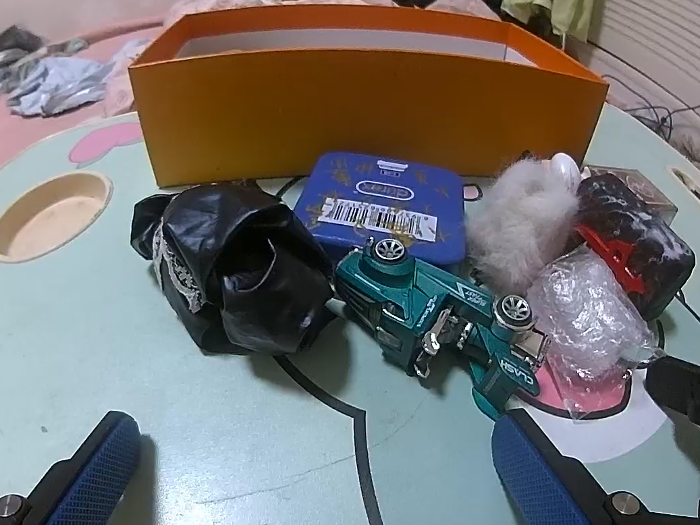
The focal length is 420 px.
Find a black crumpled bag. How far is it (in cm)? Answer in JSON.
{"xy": [235, 261], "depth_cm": 10.1}
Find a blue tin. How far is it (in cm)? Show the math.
Pixel: (385, 206)
Opposite edges: (296, 203), (464, 215)
Span in pixels = √((464 − 296)² + (215 − 203)²) = 168 px
Actual span ≈ 6.1 cm
Distance = focal length × actual span / span in pixels = 420 × 6.1 / 168 = 15.2 cm
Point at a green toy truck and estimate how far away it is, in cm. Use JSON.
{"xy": [439, 316], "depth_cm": 10.9}
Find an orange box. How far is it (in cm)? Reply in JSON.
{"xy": [363, 106], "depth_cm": 16.1}
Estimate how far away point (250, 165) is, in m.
0.184
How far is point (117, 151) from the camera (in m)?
0.227
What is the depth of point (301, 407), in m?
0.118
